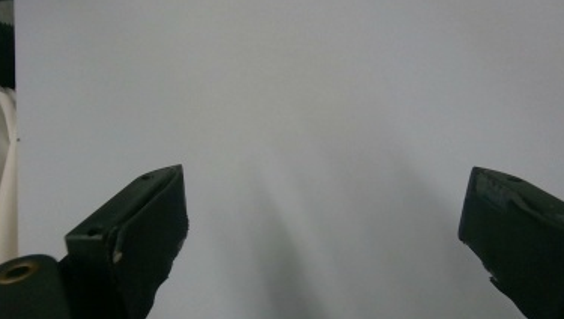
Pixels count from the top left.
What distance separates the surface at 57,221 from the surface at 42,94? No need to be exact. Answer in a sentence. Answer: The surface at 57,221 and the surface at 42,94 are 115 millimetres apart.
How far apart are the surface at 158,95 and the surface at 295,209 in real space, point to point? No need to be exact. Answer in a sentence. Answer: The straight-line distance between the surface at 158,95 and the surface at 295,209 is 135 millimetres.
Depth reading at the surface at 158,95? No need to be exact. Answer in a sentence. Answer: The camera is separated from the surface at 158,95 by 241 millimetres.
Say the depth of the surface at 450,112. No need to be exact. Answer in a sentence. Answer: The surface at 450,112 sits 217 millimetres from the camera.
